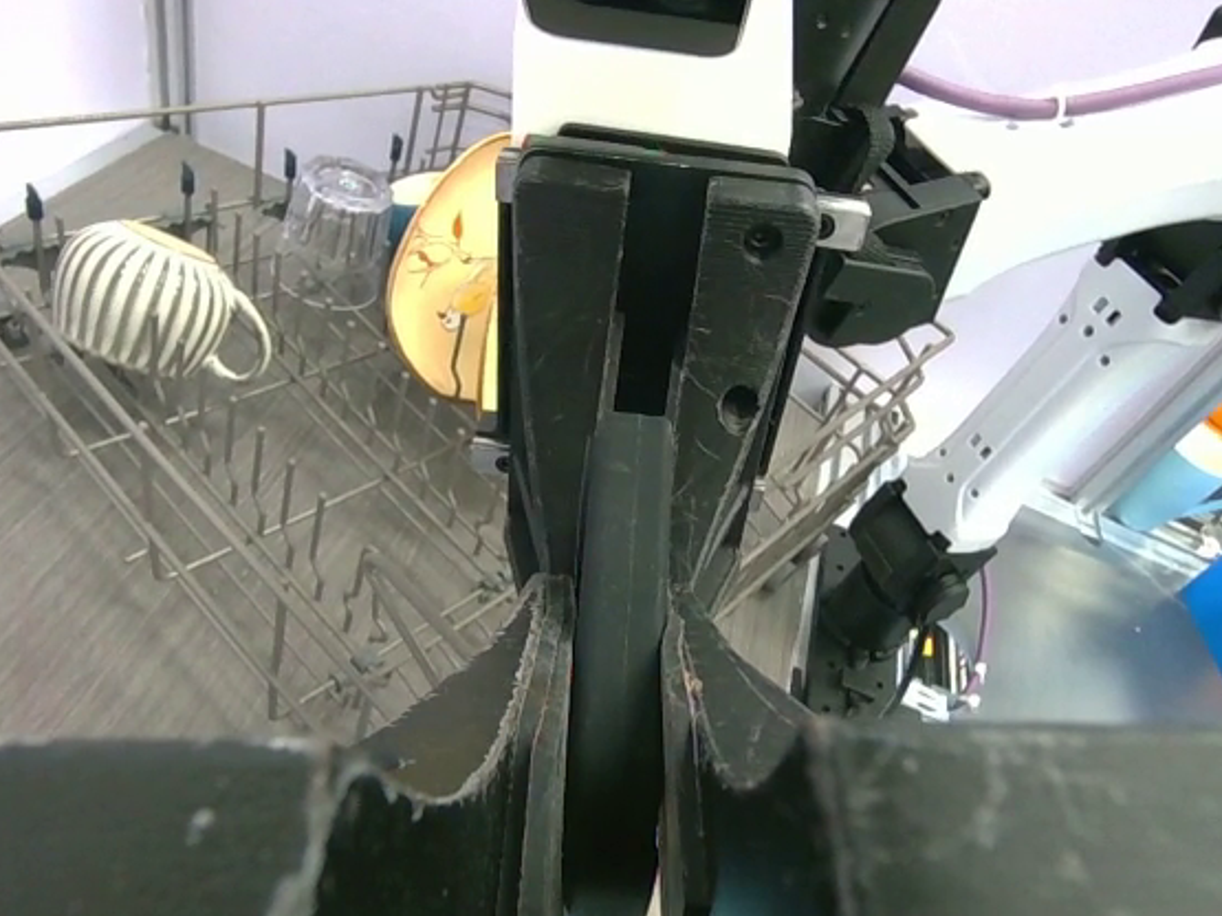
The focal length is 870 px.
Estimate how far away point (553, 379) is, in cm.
17.6
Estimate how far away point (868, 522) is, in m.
0.60
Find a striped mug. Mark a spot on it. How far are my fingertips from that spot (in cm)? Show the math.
Where the fingertips would meet: at (610, 593), depth ≈ 14.9 cm
Striped mug: at (135, 285), depth ≈ 51.1 cm
Forward = object depth - fingertip depth = 51.1 - 14.9 = 36.2 cm
Right of the fingertips ≈ -29.1 cm
Down from the fingertips ≈ -13.8 cm
Straight-line distance = sqrt(forward^2 + right^2 + down^2) = sqrt(36.2^2 + (-29.1)^2 + (-13.8)^2) = 48.5 cm
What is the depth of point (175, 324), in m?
0.52
